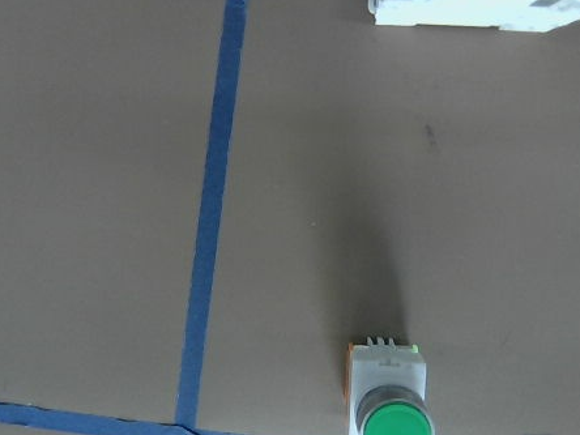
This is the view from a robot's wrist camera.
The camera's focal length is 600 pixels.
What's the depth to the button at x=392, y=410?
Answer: Around 218 mm.
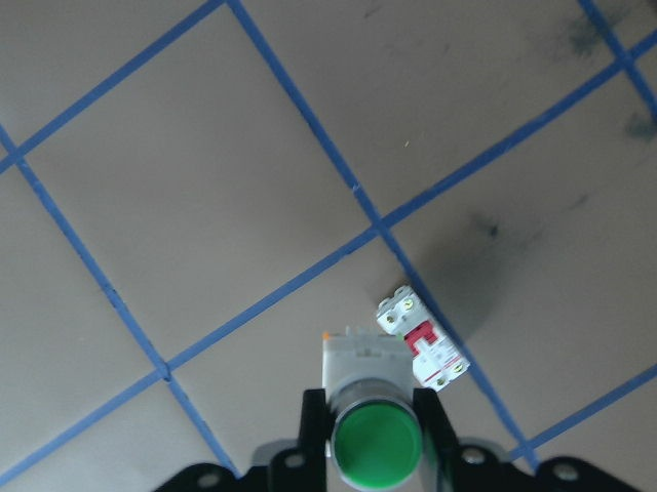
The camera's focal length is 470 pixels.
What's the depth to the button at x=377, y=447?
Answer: Around 135 mm.
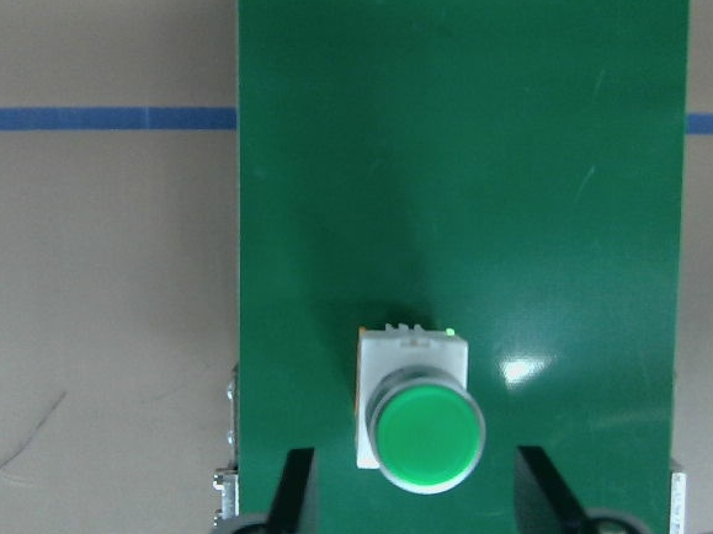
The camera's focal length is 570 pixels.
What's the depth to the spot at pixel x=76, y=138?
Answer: Around 252 mm.
